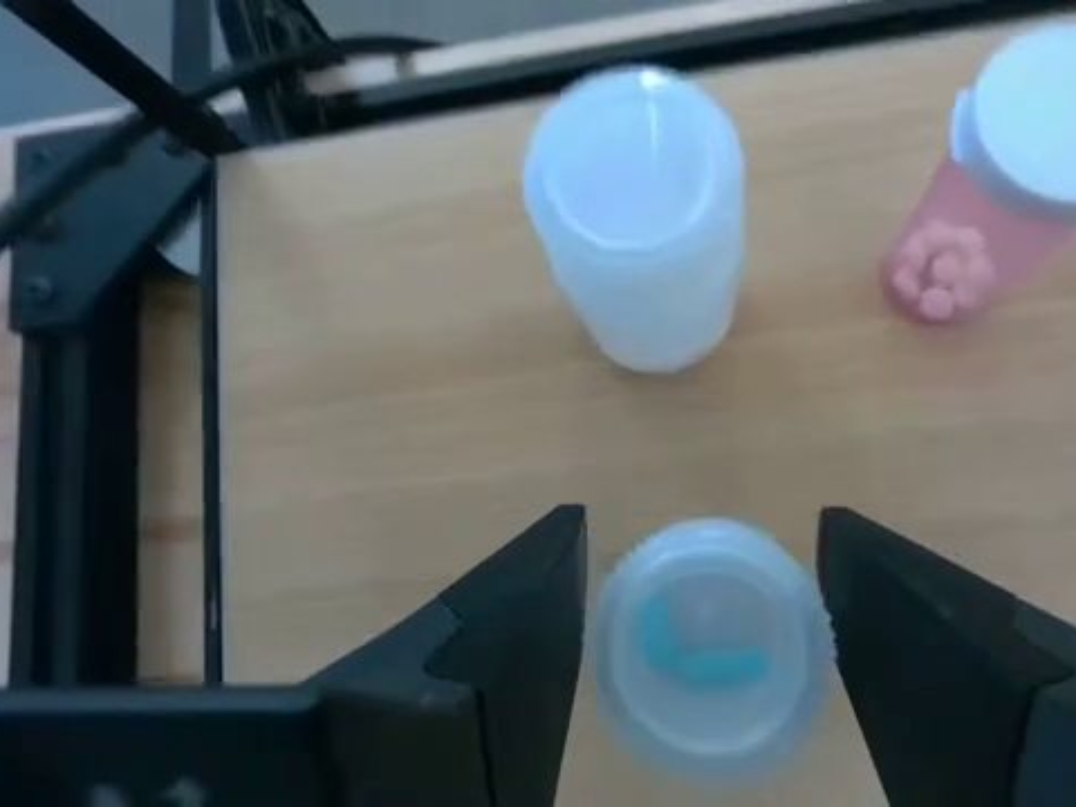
Width-wise, the white bottle @ column 637, row 214 comes in at 32 mm.
Of the pink bottle @ column 1025, row 169 and the light-wood shelf @ column 364, row 404, the camera is farther from the light-wood shelf.
In the real scene, the white bottle @ column 637, row 214 and the blue-teal medicine bottle @ column 705, row 646 are separated by 59 mm, point to point.
